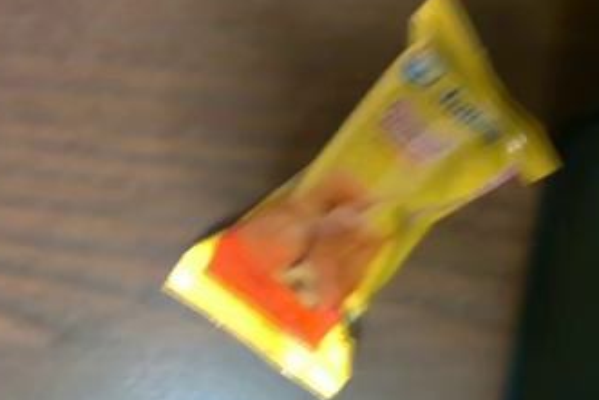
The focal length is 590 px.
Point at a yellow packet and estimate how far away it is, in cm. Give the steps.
Location: (435, 140)
Opposite edges: (244, 343), (496, 79)
Size in pixels = sqrt((496 - 244)^2 + (343 - 79)^2) = 365 px
True size ≈ 11.4 cm
Depth = focal length * true size / size in pixels = 590 * 11.4 / 365 = 18.4 cm
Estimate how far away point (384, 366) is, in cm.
20.7
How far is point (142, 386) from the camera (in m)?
0.20
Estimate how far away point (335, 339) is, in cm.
18.0
